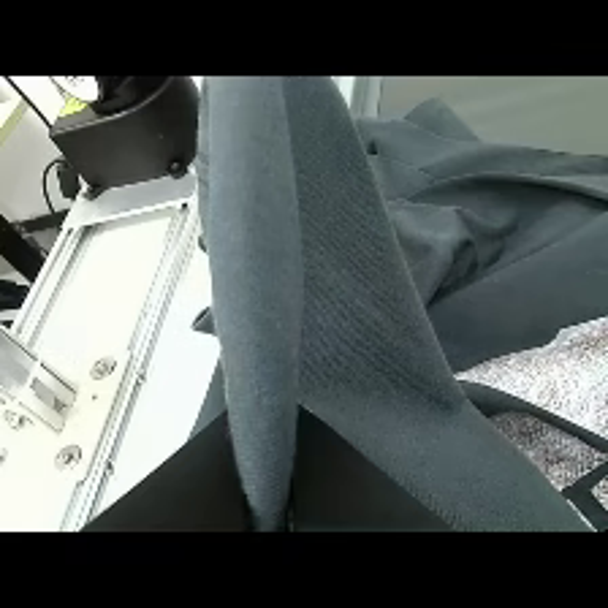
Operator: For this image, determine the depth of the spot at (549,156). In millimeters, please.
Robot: 433 millimeters.
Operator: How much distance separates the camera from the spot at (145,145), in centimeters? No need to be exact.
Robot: Roughly 58 centimeters from the viewpoint.
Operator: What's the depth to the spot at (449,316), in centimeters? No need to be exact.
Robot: Somewhere near 36 centimeters.
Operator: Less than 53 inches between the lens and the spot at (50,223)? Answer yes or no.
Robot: No
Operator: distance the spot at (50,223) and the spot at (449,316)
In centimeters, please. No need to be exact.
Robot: About 220 centimeters.
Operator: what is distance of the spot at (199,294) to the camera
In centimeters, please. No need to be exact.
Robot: 49 centimeters from the camera.
